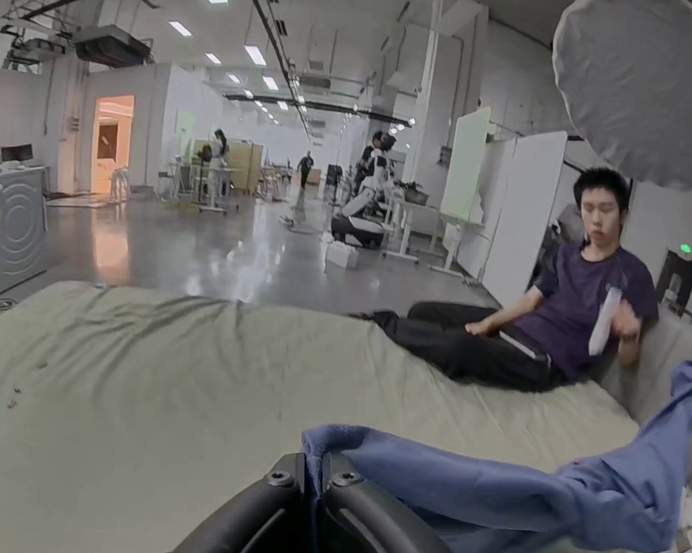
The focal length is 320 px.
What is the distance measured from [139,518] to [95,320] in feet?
2.150

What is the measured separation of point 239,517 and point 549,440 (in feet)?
2.921

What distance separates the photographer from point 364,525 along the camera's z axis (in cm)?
6.4

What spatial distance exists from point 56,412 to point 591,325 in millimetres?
1450

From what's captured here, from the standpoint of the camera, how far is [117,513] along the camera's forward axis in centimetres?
28.4

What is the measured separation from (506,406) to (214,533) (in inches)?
36.29

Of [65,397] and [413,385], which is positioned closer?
[65,397]

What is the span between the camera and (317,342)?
2.970 ft

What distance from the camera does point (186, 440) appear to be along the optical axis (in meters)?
0.460

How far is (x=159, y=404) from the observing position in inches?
20.45

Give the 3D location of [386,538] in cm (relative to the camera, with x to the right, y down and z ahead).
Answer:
(1.1, 6.1, 5.8)

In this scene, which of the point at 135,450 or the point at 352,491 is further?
the point at 135,450

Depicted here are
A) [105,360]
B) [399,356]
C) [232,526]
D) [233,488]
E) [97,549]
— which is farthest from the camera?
[399,356]

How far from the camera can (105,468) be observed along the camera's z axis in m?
0.342

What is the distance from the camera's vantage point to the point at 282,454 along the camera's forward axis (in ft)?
1.614

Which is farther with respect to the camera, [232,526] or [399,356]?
[399,356]

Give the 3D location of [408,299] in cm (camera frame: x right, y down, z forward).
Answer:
(59.8, 20.7, 302.6)

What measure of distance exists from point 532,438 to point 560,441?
0.100 metres

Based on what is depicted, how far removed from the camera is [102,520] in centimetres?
26.2

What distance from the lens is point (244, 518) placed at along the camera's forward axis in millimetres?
61

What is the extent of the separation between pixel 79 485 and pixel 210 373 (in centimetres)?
38.4

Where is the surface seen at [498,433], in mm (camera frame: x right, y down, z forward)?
(382, 366, 665)

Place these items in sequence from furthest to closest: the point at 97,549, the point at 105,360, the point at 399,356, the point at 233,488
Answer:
the point at 399,356, the point at 105,360, the point at 233,488, the point at 97,549
